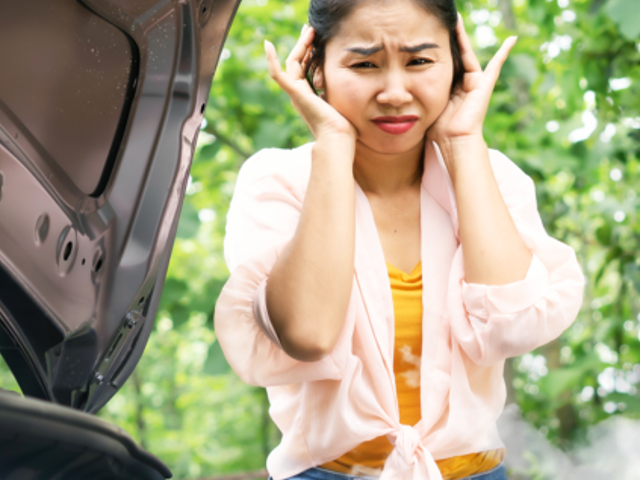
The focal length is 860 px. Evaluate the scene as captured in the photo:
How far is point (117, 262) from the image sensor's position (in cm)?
131

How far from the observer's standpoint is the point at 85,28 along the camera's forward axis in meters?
1.26

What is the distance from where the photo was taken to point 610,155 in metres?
3.27

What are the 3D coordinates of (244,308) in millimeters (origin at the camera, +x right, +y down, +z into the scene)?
(-119, 108, 1392)

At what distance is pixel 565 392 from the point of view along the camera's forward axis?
413 cm

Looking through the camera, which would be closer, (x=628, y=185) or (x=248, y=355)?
(x=248, y=355)

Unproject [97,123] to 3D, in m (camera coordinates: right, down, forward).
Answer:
(-0.33, -0.17, 1.32)

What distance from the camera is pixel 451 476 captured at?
1.33 metres

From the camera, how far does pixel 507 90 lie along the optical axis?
395 centimetres

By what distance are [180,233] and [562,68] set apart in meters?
1.61

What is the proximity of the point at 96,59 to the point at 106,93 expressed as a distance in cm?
6

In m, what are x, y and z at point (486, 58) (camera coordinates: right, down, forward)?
(0.71, -0.78, 3.64)

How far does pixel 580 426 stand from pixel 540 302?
10.4 ft

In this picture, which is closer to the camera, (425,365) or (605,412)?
(425,365)

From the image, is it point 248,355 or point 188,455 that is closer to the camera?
point 248,355

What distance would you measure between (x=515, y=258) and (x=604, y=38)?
191cm

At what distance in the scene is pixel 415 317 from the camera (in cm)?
139

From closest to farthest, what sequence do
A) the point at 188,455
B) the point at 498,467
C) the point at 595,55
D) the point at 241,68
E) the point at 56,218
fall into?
1. the point at 56,218
2. the point at 498,467
3. the point at 595,55
4. the point at 241,68
5. the point at 188,455

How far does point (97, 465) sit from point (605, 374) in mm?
3394

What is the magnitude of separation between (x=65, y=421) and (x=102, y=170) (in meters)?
0.61

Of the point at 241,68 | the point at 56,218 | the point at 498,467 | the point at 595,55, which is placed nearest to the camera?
the point at 56,218

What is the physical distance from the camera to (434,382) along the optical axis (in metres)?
1.33

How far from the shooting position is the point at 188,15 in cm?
134
